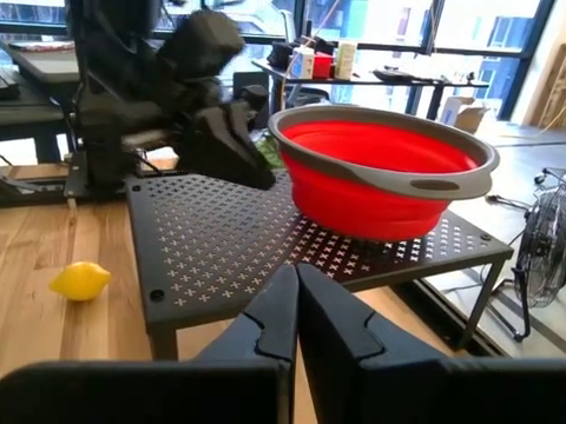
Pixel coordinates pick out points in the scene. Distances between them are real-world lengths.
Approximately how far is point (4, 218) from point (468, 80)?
3002mm

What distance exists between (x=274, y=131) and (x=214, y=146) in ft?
0.190

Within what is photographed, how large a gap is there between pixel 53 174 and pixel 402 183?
0.664 m

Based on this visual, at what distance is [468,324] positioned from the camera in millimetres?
421

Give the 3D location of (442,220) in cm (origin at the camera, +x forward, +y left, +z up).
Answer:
(39.3, -16.0, -0.9)

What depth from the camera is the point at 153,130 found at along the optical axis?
0.908ft

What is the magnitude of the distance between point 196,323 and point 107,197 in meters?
0.468

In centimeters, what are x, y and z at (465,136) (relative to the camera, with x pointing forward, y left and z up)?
(37.5, -17.4, 7.3)

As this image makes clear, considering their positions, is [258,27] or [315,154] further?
[258,27]

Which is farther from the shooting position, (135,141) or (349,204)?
(349,204)

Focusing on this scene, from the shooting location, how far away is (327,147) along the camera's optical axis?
1.381 ft

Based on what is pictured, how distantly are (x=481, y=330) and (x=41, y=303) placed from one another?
48.9 centimetres

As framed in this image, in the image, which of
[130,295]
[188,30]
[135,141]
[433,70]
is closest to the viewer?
[135,141]

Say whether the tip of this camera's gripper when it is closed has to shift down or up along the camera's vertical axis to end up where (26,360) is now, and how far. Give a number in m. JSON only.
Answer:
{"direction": "down", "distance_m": 0.123}

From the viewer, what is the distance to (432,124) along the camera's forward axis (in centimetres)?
40.5

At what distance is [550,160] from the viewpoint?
152.73 inches

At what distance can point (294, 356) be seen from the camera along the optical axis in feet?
0.202

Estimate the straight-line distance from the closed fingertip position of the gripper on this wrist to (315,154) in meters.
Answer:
0.188

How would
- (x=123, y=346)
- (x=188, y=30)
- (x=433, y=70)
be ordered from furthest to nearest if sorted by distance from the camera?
(x=433, y=70) → (x=123, y=346) → (x=188, y=30)

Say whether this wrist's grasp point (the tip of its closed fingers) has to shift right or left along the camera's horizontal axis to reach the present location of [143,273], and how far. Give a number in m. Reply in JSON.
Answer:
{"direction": "left", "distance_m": 0.105}

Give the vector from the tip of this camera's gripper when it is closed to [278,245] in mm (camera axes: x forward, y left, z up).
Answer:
(210, 9, -9)

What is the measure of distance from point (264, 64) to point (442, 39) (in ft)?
8.674

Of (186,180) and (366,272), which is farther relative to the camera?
(186,180)

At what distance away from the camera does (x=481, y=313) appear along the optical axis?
41.6 centimetres

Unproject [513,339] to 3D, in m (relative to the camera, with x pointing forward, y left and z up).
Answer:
(1.649, -0.966, -0.538)

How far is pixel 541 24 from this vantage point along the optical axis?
15.374 feet

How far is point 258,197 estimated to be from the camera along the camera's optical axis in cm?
39.5
